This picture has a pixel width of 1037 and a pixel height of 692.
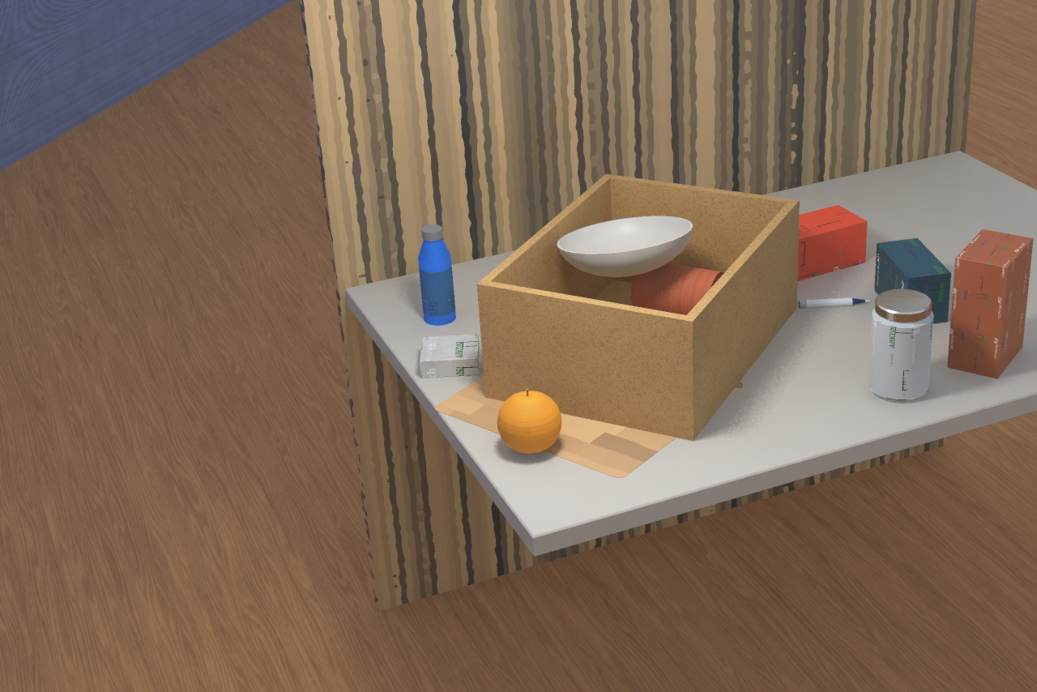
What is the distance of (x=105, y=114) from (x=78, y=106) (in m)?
0.111

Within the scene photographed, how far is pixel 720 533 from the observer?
2926mm

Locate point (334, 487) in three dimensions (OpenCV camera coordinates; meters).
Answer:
(-0.360, 0.276, 3.140)

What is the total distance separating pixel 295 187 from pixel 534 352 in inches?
101.23

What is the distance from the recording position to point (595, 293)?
2404 mm

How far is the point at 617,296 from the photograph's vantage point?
7.894 ft

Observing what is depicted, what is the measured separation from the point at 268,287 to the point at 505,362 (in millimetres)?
1946

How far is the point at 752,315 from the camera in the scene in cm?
216.4

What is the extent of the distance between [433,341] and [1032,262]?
3.026 ft

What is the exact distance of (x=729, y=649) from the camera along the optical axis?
2634mm

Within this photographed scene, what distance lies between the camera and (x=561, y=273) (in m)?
2.283

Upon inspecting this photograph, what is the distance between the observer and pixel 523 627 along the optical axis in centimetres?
271.7

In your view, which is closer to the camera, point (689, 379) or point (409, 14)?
point (689, 379)

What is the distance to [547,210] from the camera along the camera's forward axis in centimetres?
257.6

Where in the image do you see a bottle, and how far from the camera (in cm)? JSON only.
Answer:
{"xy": [436, 278], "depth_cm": 232.9}

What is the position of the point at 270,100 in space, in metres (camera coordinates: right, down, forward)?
(-0.802, -0.795, 5.219)

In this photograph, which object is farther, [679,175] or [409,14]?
[679,175]

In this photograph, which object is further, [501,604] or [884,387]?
[501,604]
